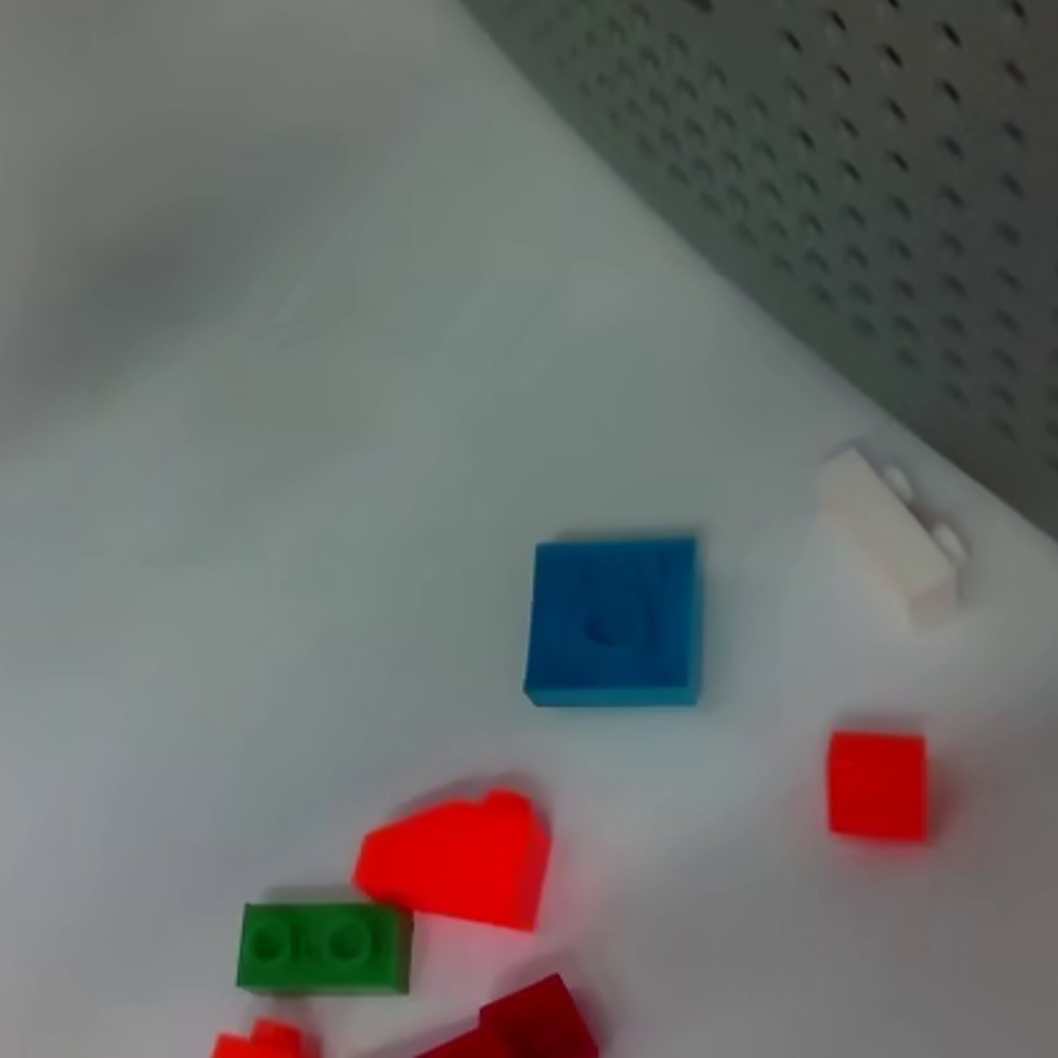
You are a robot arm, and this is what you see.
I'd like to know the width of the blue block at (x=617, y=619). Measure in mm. 33 mm
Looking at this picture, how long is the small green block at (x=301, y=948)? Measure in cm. 3.3 cm
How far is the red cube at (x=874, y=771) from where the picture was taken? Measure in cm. 26.4 cm
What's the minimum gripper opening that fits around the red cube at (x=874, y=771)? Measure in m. 0.016 m
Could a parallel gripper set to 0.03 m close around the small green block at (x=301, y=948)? yes
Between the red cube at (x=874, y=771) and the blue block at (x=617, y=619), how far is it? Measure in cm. 5.6 cm
